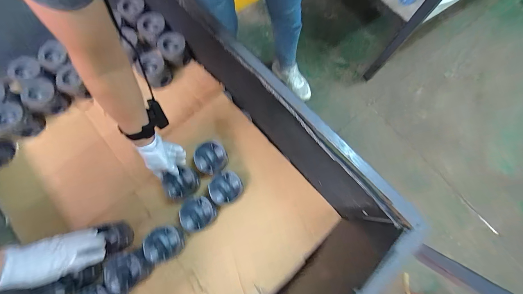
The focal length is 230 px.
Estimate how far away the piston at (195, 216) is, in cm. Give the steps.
Edges: (180, 225), (211, 202)
True span ≈ 10.6 cm
Span in pixels = √((211 - 180)² + (225 - 202)²) = 39 px
Distance = focal length × true span / span in pixels = 230 × 10.6 / 39 = 62.5 cm
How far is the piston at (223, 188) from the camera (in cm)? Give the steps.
Edges: (209, 196), (240, 179)
True span ≈ 10.1 cm
Span in pixels = √((240 - 209)² + (196 - 179)²) = 35 px
Distance = focal length × true span / span in pixels = 230 × 10.1 / 35 = 66.4 cm
